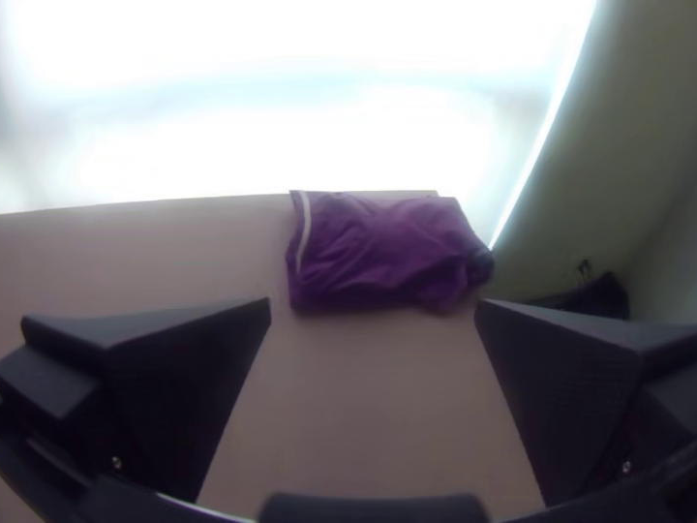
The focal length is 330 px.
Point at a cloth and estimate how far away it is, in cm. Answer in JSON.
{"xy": [382, 253], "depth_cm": 44.1}
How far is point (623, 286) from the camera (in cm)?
132.6
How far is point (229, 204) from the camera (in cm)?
54.0
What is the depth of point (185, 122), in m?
0.59
